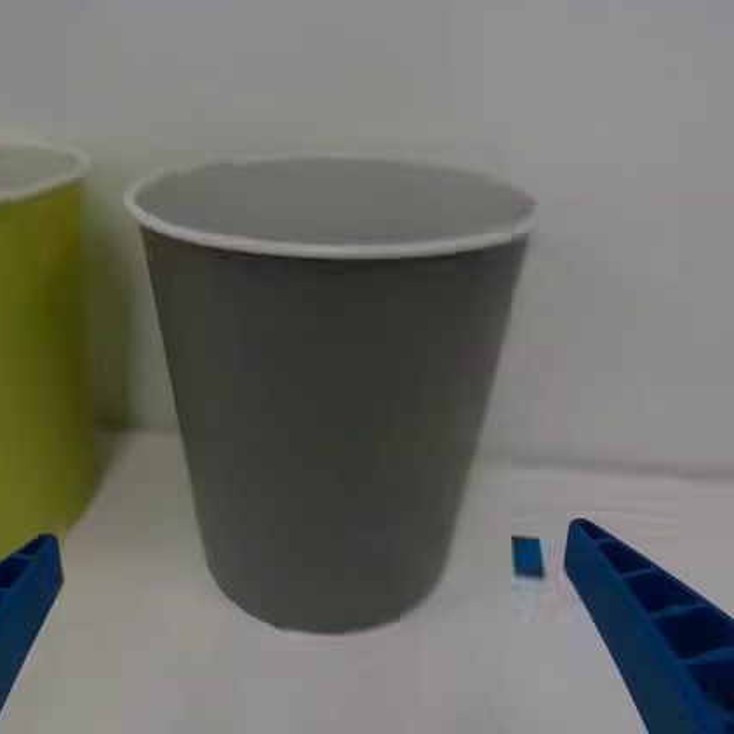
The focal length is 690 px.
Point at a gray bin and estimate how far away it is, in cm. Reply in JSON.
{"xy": [333, 373], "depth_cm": 29.4}
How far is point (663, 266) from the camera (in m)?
0.453
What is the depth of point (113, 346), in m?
0.532
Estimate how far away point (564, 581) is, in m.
0.422
